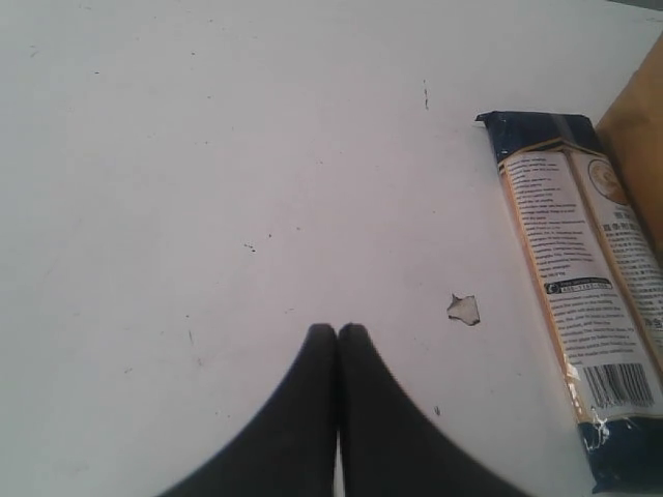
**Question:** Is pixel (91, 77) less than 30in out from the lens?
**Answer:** Yes.

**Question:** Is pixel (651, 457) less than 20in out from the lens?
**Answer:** Yes.

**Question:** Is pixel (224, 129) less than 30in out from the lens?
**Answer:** Yes.

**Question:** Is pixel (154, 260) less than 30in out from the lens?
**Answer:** Yes.

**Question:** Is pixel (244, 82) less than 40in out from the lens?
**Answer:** Yes.

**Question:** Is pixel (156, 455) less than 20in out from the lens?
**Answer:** Yes.

